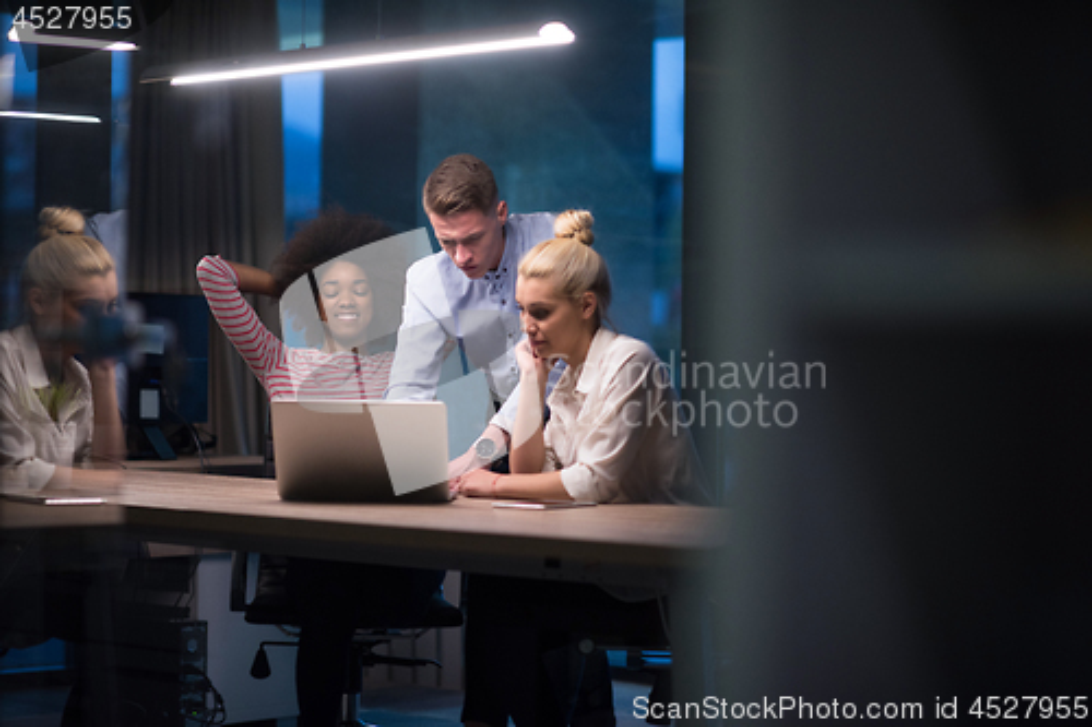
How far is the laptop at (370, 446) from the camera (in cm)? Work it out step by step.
Endpoints: (274, 451), (448, 451)
Actual size ≈ 30.7 cm
Apparent size = 448 - 274 = 174 px
Focal length ≈ 2450 px
Depth = focal length × actual size / apparent size = 2450 × 30.7 / 174 = 432.3 cm
